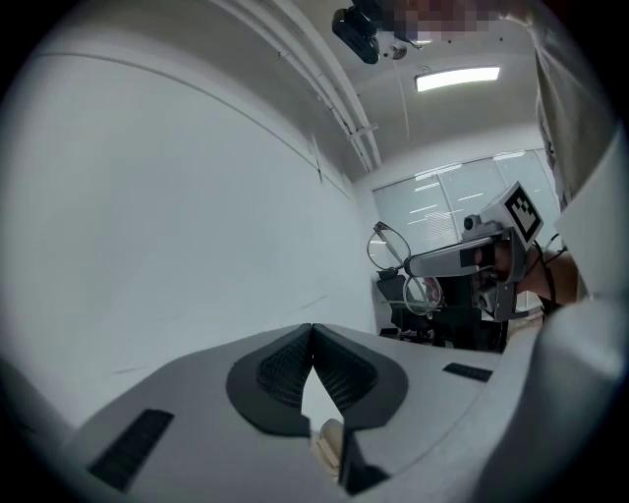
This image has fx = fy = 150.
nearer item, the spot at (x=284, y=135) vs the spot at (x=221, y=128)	The spot at (x=221, y=128)
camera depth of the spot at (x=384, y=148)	180.0 centimetres
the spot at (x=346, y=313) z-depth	107.9 centimetres
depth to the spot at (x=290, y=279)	66.5 centimetres
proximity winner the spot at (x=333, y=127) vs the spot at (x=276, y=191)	The spot at (x=276, y=191)
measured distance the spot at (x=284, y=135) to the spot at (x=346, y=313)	134.1 centimetres
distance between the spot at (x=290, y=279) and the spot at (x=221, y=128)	73.2 centimetres
